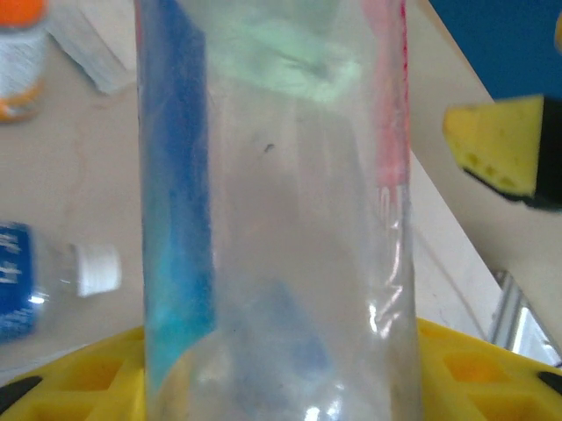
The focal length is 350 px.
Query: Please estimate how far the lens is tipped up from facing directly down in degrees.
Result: 43 degrees
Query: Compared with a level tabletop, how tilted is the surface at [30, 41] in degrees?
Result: 89 degrees
